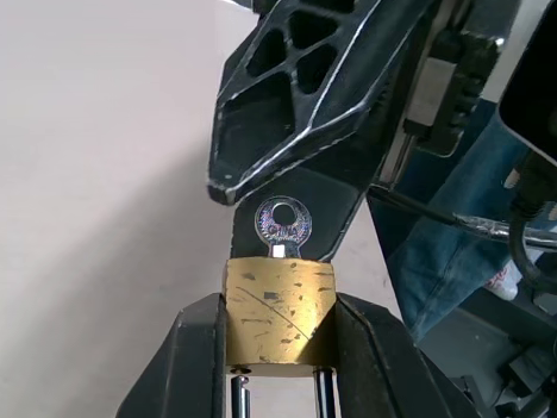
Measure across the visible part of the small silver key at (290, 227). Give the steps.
True size ≈ 1.2 cm
Opposite edges: (255, 227), (311, 227)
Apparent size = 311 − 255 = 56 px
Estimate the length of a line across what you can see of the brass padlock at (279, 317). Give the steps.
True size ≈ 2.1 cm
Opposite edges: (279, 259), (279, 363)
Apparent size = 363 − 259 = 104 px
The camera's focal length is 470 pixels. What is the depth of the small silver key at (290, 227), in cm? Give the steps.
Distance from the camera = focal length × true size / apparent size = 470 × 1.2 / 56 = 10.1 cm
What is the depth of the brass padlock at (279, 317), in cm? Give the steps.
Distance from the camera = focal length × true size / apparent size = 470 × 2.1 / 104 = 9.5 cm
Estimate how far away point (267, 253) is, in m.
0.101
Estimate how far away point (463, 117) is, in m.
0.115
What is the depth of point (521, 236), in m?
0.171
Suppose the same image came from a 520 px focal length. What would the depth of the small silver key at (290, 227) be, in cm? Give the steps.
Distance from the camera = focal length × true size / apparent size = 520 × 1.2 / 56 = 11.1 cm
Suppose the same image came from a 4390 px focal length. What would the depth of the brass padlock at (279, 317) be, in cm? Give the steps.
Distance from the camera = focal length × true size / apparent size = 4390 × 2.1 / 104 = 88.6 cm
